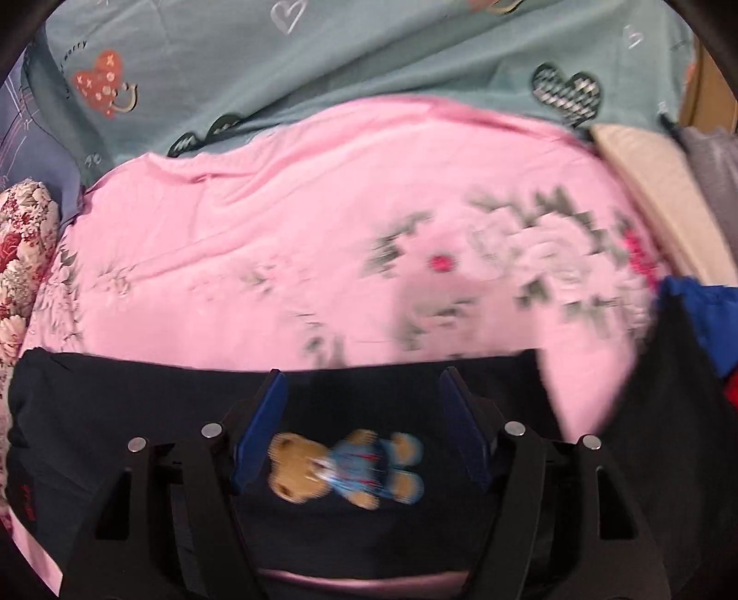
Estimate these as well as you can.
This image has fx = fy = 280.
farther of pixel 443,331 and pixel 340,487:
pixel 443,331
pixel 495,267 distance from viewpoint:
201 mm
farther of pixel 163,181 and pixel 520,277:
pixel 163,181
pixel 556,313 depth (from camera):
179 mm
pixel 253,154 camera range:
283 mm
